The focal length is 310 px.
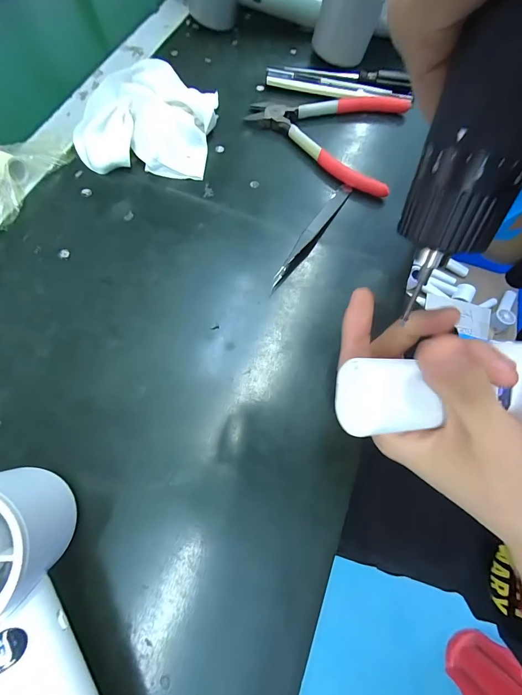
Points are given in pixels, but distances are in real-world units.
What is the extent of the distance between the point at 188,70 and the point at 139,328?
0.983ft

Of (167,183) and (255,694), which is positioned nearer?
(255,694)

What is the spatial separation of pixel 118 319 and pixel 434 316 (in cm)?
19.3

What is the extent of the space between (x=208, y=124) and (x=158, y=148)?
0.053m

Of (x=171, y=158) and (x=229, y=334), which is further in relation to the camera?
(x=171, y=158)

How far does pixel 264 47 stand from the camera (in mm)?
336

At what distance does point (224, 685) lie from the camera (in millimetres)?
147

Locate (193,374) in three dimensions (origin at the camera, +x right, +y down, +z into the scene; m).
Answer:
(-0.044, 0.018, 0.204)

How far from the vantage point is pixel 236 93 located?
30.6cm

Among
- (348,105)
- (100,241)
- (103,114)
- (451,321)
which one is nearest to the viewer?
(451,321)

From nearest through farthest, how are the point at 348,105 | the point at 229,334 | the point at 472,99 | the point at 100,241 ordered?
the point at 472,99
the point at 229,334
the point at 100,241
the point at 348,105

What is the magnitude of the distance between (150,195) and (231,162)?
7.9 cm

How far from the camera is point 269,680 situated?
14.8cm

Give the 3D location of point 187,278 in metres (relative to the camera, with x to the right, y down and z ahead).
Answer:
(-0.055, -0.052, 0.229)

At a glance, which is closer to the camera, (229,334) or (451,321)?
(451,321)

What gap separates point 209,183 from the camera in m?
0.259

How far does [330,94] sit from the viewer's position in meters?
0.303

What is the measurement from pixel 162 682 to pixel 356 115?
435 mm

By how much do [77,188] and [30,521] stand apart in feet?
0.796

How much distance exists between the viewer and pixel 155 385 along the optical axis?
0.199 meters

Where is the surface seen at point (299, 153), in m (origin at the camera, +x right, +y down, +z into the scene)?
(0.035, -0.174, 0.277)

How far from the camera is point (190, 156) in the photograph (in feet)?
0.852

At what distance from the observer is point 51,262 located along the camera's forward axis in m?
0.228
